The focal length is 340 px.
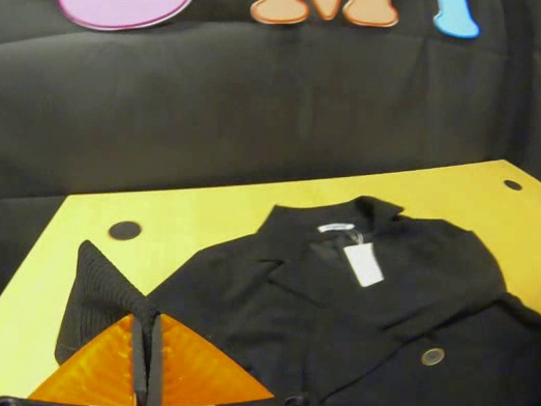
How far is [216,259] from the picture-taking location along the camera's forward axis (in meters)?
0.379

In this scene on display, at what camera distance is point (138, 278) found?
348mm

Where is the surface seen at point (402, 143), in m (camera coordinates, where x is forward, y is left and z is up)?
(0.707, -0.316, 0.139)

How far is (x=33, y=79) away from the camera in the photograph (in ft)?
1.395

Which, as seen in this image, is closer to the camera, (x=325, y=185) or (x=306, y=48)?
(x=306, y=48)

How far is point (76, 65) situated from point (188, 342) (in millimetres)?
553

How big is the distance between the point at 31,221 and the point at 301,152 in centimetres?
57.4

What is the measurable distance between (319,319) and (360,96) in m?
0.504

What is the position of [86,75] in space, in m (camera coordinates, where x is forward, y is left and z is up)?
(0.457, 0.304, 0.253)

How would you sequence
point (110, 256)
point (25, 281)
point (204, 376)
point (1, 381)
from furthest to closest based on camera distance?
point (110, 256) > point (25, 281) > point (1, 381) > point (204, 376)

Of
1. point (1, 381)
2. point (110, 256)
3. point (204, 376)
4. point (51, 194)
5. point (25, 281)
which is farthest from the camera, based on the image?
point (51, 194)

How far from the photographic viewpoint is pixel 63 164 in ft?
1.672

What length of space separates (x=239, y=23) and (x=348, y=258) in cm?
45.4

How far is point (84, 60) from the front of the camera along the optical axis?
445 mm

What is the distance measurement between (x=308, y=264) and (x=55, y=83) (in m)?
0.523

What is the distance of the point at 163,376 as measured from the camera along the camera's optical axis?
8.8 centimetres

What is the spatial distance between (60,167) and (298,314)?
1.662 ft

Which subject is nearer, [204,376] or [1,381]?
[204,376]

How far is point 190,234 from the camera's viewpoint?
0.444 m

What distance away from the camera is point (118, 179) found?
0.558m

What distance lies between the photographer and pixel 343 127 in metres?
0.642

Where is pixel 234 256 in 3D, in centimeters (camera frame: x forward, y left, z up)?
(38.4, 4.0, -7.1)

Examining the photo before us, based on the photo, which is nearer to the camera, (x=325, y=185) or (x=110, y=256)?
(x=110, y=256)
